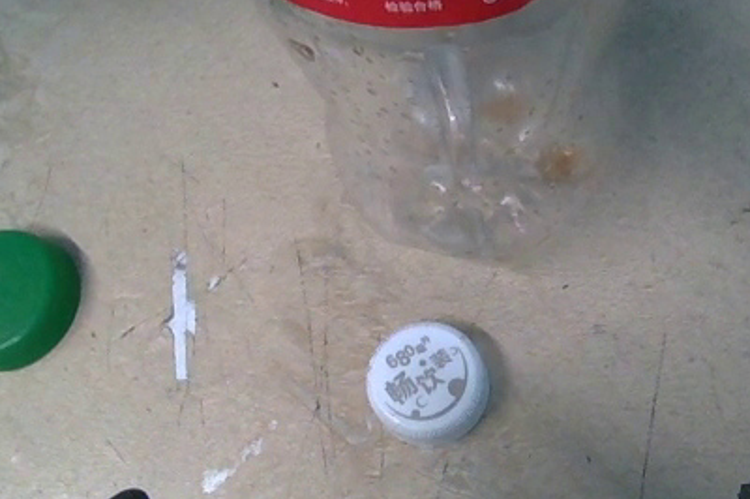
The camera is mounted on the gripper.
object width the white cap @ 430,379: 3.0 cm
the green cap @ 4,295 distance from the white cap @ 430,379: 12.4 cm
